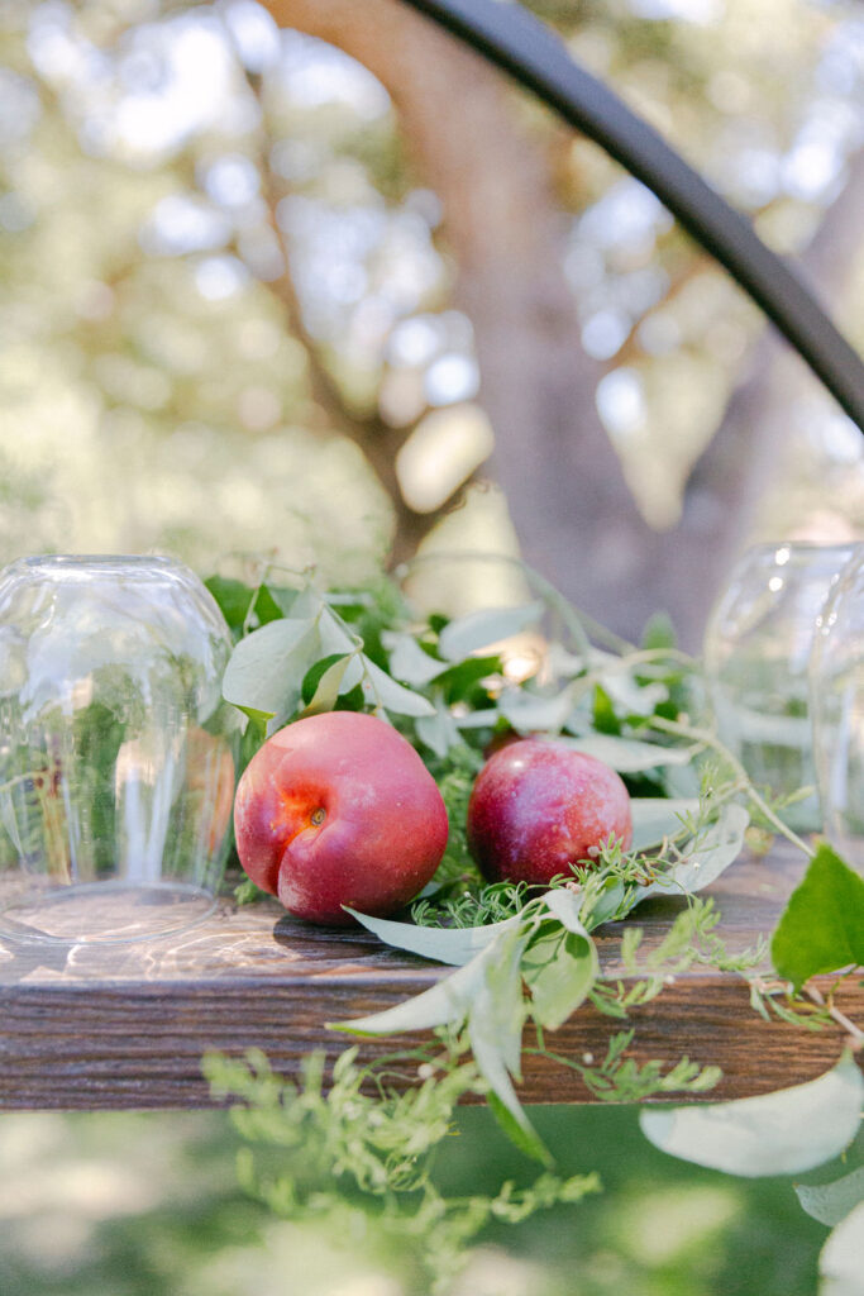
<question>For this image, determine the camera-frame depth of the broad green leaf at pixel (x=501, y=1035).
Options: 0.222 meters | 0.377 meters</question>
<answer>0.377 meters</answer>
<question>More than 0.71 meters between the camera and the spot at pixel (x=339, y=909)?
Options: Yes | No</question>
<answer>No</answer>
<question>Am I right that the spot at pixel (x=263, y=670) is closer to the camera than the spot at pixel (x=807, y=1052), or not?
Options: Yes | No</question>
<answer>No</answer>
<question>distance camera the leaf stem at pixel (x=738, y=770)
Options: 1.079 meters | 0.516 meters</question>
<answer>0.516 meters</answer>
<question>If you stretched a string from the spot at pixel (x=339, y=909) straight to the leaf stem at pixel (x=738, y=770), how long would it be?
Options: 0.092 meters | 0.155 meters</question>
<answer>0.155 meters</answer>
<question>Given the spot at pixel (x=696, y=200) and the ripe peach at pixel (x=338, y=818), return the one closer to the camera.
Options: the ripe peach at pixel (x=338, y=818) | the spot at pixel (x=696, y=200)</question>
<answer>the ripe peach at pixel (x=338, y=818)</answer>
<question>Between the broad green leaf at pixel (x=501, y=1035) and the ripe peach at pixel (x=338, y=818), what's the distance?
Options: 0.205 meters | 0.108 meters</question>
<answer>0.108 meters</answer>
